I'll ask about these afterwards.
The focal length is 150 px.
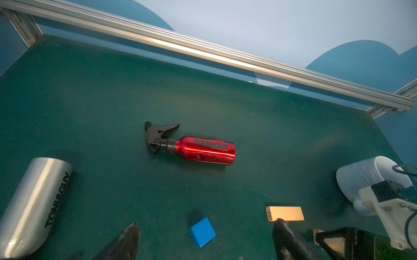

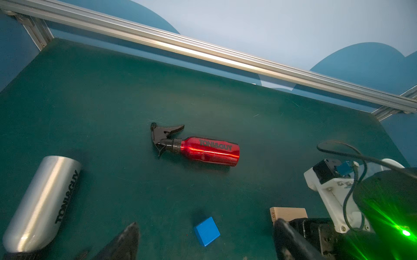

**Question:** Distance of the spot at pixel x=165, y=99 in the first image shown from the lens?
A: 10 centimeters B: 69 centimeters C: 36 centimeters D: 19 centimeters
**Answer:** C

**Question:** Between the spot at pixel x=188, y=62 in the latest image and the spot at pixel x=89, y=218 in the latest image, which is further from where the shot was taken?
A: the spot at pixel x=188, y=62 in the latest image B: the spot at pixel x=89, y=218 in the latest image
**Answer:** A

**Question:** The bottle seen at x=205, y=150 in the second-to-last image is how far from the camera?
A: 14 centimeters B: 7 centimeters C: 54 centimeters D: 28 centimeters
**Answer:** D

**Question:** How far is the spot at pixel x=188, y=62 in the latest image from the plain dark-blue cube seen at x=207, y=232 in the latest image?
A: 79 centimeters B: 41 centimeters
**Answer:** B

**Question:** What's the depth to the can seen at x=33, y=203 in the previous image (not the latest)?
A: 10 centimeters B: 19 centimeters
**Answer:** B

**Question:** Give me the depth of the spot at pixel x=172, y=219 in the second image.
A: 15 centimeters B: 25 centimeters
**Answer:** B

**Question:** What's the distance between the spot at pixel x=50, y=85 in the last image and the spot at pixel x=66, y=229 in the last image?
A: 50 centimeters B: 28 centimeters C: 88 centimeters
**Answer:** B

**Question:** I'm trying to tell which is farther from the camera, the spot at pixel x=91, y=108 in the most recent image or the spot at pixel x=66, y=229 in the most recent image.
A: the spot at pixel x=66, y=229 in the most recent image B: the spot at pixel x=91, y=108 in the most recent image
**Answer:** B

